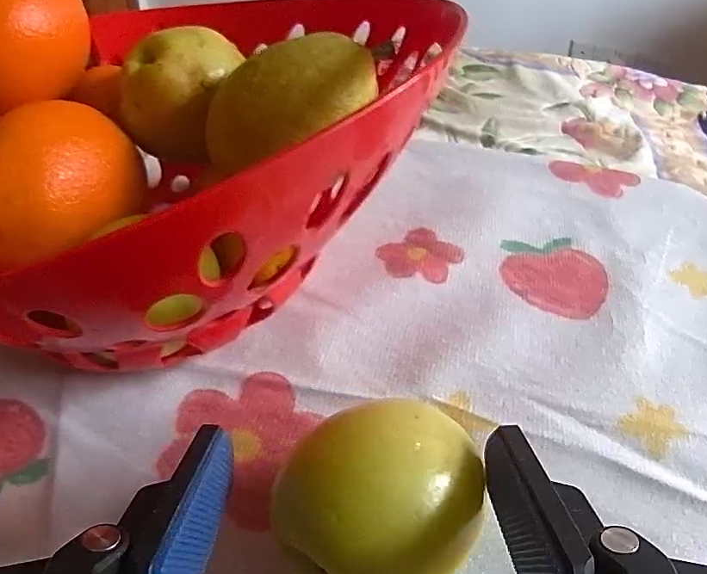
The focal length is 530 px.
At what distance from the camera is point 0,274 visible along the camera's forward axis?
8.5cm

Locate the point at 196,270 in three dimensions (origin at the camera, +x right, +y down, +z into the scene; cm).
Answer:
(-3.3, -0.4, 10.8)

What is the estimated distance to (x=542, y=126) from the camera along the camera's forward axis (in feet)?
2.914

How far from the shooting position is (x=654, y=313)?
19.3 centimetres

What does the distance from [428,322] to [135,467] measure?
4.53 inches

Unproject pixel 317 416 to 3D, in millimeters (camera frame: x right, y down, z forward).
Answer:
(-12, 41, 167)

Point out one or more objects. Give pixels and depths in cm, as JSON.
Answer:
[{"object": "flower-and-strawberry tablecloth", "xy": [630, 263], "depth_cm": 21.7}, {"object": "green apple", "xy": [381, 503], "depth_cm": 10.0}]

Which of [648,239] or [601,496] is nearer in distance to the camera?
[601,496]

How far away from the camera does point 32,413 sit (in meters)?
0.166

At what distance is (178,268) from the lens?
10.3 cm

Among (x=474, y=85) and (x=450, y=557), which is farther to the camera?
(x=474, y=85)

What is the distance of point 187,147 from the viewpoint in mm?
203

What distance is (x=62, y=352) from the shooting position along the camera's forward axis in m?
0.142

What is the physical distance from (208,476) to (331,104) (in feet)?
0.401

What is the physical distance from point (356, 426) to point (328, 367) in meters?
0.070

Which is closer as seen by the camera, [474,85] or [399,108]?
[399,108]

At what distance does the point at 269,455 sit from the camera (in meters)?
0.157

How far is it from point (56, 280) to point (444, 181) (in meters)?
0.208
